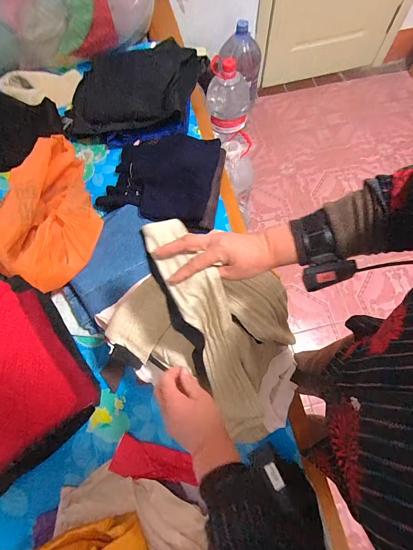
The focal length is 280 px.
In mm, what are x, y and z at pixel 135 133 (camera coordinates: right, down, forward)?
(-220, -441, 878)

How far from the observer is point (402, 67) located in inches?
75.71

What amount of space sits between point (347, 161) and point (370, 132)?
0.252 m

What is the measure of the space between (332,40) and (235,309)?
6.869 ft

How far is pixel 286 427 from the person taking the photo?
1.952 feet

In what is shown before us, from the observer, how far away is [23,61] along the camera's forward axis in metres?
0.955

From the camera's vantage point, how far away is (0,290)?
0.437m

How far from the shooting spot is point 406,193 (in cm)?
32.5

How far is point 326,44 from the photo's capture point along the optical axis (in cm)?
178.2

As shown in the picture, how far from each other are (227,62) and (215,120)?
26.3cm

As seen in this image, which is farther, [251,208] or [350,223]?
[251,208]

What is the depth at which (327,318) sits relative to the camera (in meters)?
1.292

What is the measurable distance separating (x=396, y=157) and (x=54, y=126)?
1794 mm

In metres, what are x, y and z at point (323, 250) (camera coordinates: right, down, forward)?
(0.160, -0.034, 0.384)

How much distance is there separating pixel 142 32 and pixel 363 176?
1331mm

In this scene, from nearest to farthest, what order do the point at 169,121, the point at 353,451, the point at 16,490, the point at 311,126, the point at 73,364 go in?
the point at 353,451
the point at 73,364
the point at 16,490
the point at 169,121
the point at 311,126

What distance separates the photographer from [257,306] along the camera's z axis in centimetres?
53.1

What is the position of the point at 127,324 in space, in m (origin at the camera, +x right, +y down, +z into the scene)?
(-0.153, 0.095, 0.546)

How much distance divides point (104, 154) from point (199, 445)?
0.882 metres

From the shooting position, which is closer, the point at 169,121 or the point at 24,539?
the point at 24,539

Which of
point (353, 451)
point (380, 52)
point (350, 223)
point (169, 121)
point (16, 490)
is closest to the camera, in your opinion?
point (353, 451)

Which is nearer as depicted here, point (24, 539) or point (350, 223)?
point (350, 223)

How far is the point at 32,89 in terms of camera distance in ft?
3.272
